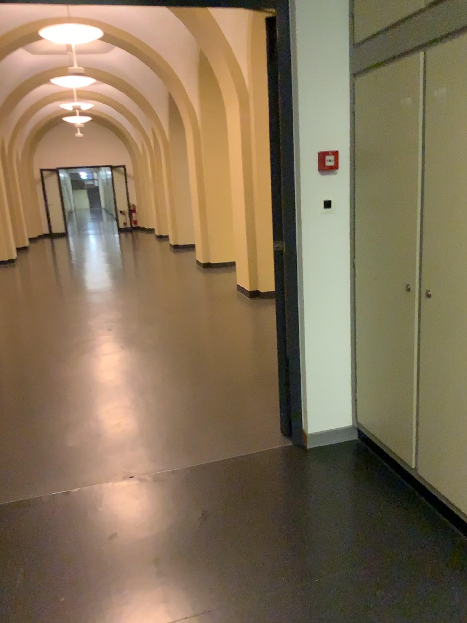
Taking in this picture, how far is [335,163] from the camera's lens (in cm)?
248

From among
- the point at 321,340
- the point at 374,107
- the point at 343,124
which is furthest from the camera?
the point at 321,340

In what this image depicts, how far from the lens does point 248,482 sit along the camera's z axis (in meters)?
2.50

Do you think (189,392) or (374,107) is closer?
(374,107)

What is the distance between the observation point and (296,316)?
2.58m

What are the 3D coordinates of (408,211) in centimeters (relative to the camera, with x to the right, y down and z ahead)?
(70, -37, 205)

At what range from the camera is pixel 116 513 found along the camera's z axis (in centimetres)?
231

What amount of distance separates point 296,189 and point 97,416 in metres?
1.95

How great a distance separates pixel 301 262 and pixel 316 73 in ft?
2.90

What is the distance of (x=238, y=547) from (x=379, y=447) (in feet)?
3.01

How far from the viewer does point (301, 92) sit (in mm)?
2391

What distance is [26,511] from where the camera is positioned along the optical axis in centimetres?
238

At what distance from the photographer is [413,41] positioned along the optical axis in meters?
1.91

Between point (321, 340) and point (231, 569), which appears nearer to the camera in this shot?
point (231, 569)

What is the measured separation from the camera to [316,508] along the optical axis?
7.40 feet

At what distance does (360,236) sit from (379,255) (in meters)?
0.21

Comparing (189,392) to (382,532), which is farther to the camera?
(189,392)

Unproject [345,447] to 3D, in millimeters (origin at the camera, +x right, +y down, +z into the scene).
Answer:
(614, 778, 2795)

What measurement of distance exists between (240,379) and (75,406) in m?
1.18

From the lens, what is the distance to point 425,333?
2061 millimetres

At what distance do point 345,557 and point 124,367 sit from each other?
8.66 feet

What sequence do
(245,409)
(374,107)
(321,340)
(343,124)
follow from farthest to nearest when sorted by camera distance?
(245,409) → (321,340) → (343,124) → (374,107)

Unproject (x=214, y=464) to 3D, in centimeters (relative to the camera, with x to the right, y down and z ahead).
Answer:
(-10, 83, 268)
